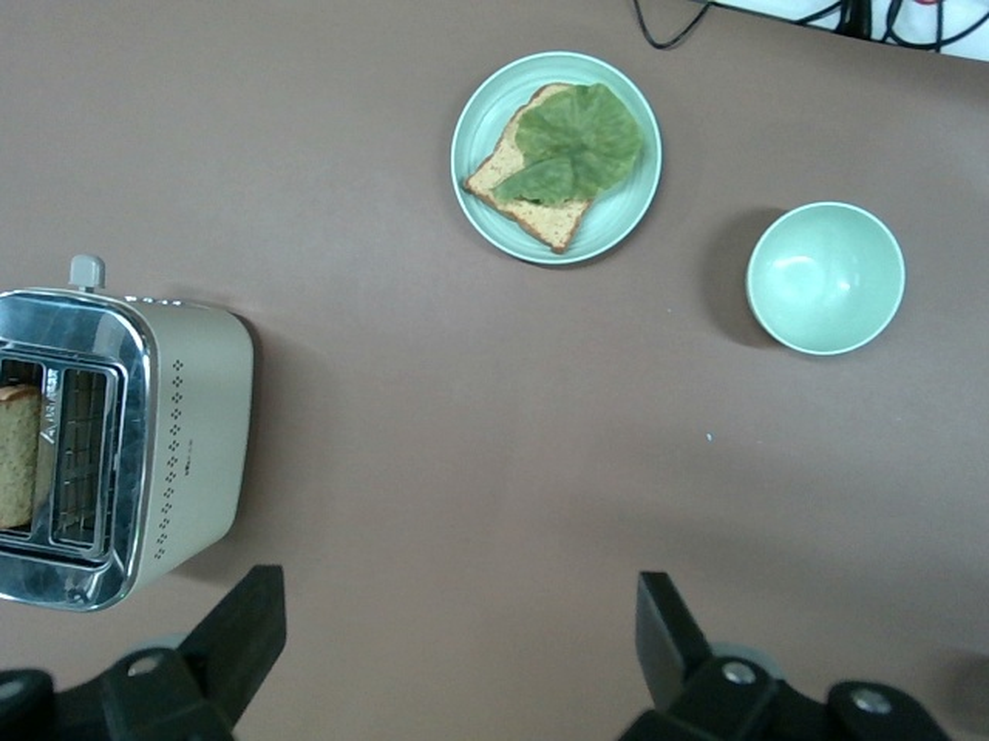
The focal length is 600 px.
The horizontal offset in the image from the tool tip to the toaster is 27.6 centimetres left.
The approach depth from the fingertips to the toaster is about 29.3 centimetres.
